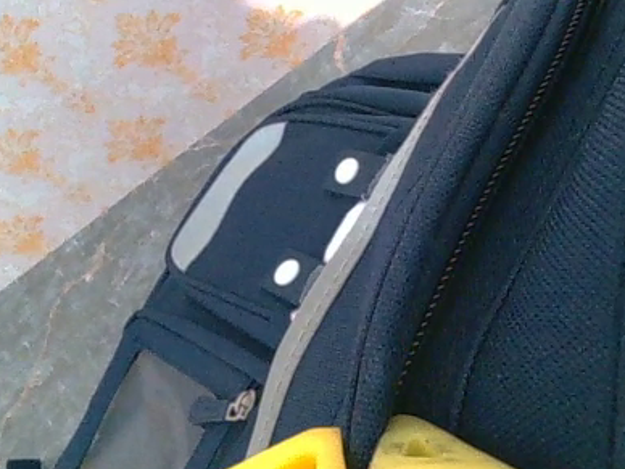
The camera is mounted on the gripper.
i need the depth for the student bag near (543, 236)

0.095 m.

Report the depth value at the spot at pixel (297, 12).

The spot at pixel (297, 12) sits about 0.493 m away.

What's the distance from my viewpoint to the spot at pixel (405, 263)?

0.091 m.

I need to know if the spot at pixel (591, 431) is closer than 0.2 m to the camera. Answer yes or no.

yes

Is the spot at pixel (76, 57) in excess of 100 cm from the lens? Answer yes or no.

no

